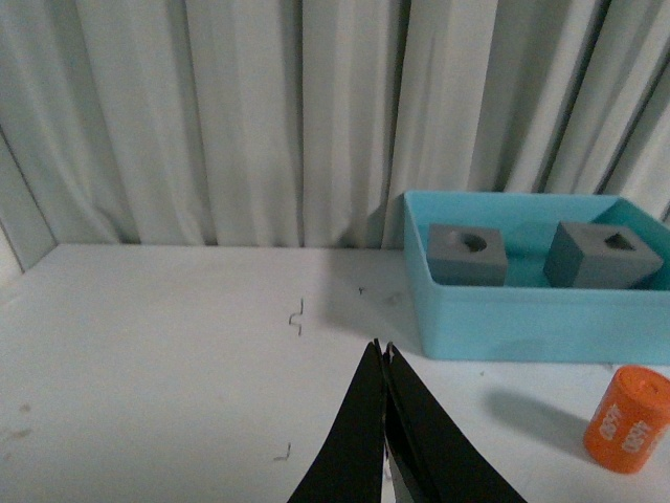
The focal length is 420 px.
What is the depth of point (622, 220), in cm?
58.2
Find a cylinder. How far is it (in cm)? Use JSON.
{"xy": [627, 419], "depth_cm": 32.4}
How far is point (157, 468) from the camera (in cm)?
35.2
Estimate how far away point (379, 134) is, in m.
0.545
